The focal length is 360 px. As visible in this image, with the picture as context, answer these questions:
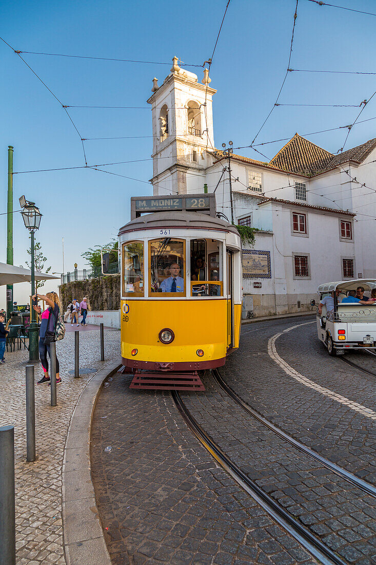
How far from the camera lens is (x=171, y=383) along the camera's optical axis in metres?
6.24

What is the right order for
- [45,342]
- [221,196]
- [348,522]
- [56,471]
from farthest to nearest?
[221,196] → [45,342] → [56,471] → [348,522]

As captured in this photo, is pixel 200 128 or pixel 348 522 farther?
pixel 200 128

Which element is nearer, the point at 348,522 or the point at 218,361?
the point at 348,522

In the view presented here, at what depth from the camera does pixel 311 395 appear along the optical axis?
580 cm

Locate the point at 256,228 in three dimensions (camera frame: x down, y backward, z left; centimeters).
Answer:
(-361, -2434, -463)

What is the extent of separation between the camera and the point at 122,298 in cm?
676

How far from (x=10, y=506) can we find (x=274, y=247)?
2450 centimetres

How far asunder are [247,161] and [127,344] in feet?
84.5

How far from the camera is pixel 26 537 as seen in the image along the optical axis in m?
2.53

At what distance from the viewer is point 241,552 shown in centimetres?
236

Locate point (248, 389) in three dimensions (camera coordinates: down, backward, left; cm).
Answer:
(188, -635, -105)

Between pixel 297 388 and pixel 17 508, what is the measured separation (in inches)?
186

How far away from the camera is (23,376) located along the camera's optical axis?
7.85 m

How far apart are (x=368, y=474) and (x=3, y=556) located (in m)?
2.97

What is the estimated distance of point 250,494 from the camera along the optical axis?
306cm

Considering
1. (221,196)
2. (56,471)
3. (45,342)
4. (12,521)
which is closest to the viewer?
(12,521)

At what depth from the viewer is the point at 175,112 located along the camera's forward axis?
3070 cm

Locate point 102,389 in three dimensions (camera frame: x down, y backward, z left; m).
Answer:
(1.99, -6.74, 1.60)

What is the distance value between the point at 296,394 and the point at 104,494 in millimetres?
3720

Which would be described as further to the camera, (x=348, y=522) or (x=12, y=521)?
(x=348, y=522)

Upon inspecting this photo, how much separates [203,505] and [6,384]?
5.61 m

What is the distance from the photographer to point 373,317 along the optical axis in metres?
8.83
